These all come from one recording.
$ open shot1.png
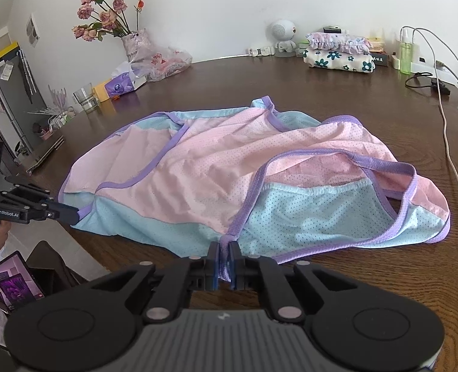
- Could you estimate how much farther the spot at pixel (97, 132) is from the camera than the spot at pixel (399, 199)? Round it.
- About 34cm.
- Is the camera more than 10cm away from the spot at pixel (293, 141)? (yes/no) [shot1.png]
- Yes.
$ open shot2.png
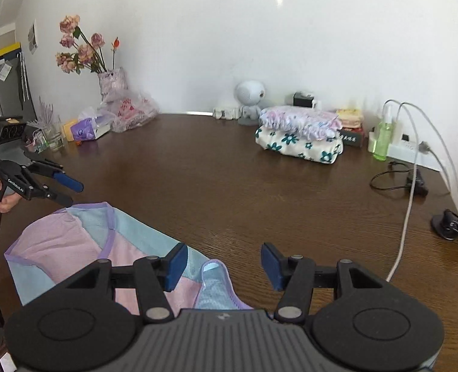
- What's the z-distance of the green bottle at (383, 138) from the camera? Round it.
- About 40cm.
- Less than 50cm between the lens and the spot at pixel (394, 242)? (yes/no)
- Yes.
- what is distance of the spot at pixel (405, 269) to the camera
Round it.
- About 20cm.
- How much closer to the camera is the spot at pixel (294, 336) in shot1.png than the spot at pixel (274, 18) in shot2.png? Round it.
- 45cm.
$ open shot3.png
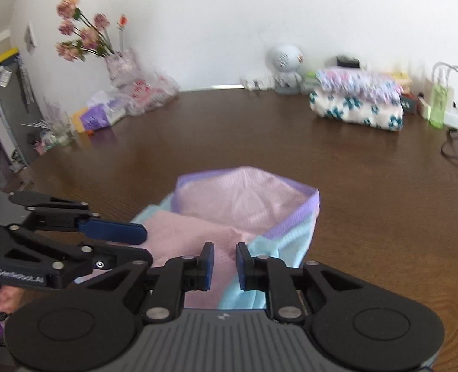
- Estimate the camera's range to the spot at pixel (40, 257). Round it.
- About 10cm.
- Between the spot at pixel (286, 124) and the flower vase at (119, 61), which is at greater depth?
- The flower vase at (119, 61).
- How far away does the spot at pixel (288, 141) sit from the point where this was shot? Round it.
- About 34cm.
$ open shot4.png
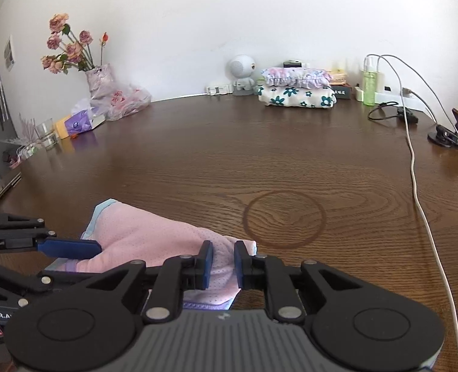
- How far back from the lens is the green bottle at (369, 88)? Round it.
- About 45cm.
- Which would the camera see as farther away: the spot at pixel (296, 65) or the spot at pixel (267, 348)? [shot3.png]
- The spot at pixel (296, 65).
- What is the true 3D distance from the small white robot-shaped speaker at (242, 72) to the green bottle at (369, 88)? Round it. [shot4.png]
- About 38cm.
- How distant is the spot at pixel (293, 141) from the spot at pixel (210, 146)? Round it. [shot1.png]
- About 11cm.
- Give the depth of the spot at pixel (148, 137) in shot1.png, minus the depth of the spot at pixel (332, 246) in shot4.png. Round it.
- 19cm.
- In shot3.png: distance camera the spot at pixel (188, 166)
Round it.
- About 33cm.
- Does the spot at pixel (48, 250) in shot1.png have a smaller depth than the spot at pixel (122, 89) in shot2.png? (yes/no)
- Yes.
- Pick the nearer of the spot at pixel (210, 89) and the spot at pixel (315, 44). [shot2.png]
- The spot at pixel (315, 44).
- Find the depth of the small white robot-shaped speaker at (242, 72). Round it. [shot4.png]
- About 64cm.
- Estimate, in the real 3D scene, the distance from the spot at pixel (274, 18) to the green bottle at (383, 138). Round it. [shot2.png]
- About 43cm.
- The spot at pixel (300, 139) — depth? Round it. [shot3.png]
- About 34cm.
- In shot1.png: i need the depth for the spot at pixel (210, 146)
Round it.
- About 28cm.
